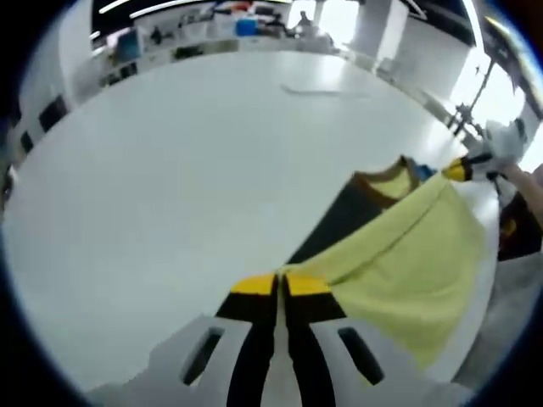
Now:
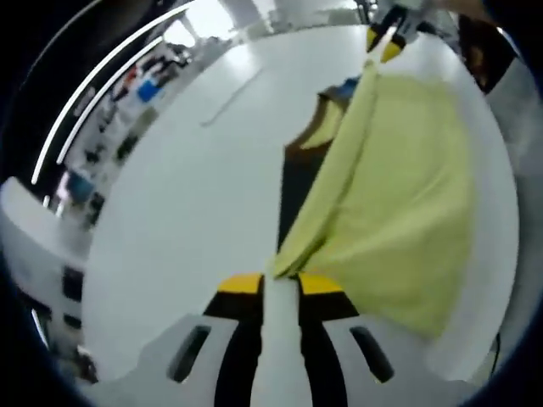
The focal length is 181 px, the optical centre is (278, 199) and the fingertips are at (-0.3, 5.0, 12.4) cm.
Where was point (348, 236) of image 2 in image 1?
[368, 288]
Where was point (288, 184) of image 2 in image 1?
[338, 206]
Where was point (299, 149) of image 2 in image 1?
[366, 183]
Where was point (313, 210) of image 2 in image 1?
[351, 249]
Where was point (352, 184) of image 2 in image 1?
[392, 249]
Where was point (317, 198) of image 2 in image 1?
[361, 242]
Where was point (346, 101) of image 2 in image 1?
[417, 180]
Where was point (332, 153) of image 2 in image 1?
[391, 212]
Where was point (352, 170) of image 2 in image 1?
[398, 239]
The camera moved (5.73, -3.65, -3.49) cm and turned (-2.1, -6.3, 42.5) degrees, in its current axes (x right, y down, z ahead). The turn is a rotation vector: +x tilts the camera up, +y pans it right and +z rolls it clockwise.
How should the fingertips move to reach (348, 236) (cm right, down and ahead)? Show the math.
Same point in image 1: (368, 288)
Lens distortion: too large to triangulate
Estimated depth ≈ 15.2 cm
Right of the camera ≈ 6.3 cm
Down from the camera ≈ 3.3 cm
From the fingertips = (right, down, depth) - fingertips = (6.3, 3.3, 15.2) - (-0.3, 5.0, 12.4) = (6.6, -1.7, 2.8) cm
Between the fingers? no
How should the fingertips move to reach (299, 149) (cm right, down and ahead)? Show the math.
Same point in image 1: (366, 183)
Lens distortion: too large to triangulate
Estimated depth ≈ 21.6 cm
Right of the camera ≈ 2.6 cm
Down from the camera ≈ -6.1 cm
From the fingertips = (right, down, depth) - fingertips = (2.6, -6.1, 21.6) - (-0.3, 5.0, 12.4) = (2.9, -11.1, 9.2) cm
Between the fingers? no
